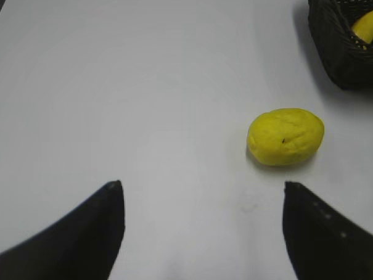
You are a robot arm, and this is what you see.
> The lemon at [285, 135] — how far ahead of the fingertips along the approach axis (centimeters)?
18.8cm
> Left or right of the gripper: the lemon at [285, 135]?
right
